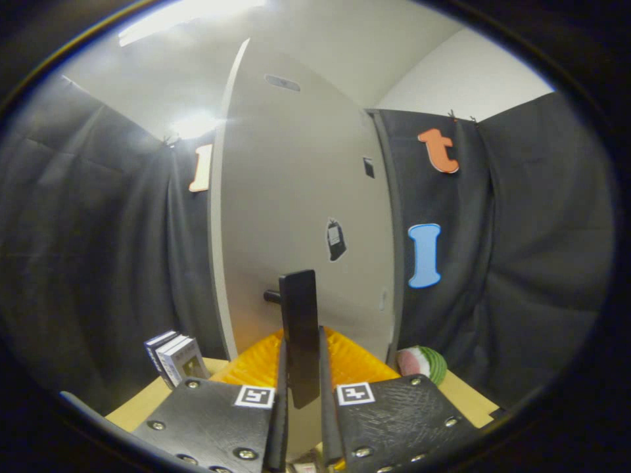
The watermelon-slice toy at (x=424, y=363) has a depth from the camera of 56 cm.
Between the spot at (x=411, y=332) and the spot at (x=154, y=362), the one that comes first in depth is the spot at (x=154, y=362).
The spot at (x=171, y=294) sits 86 cm from the camera.
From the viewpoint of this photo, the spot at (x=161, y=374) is 43 cm away.
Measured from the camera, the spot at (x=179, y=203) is 94 cm away.
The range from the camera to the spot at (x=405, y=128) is 90 cm.
